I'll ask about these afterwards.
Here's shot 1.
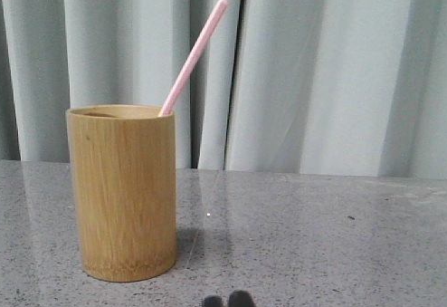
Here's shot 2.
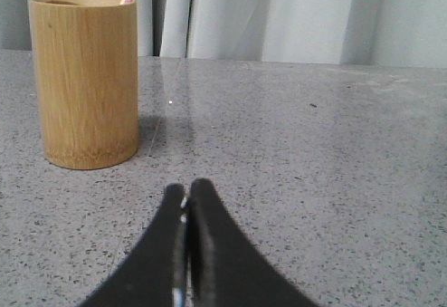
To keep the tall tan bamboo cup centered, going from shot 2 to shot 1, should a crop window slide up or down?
Down.
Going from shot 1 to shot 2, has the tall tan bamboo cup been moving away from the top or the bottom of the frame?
The bottom.
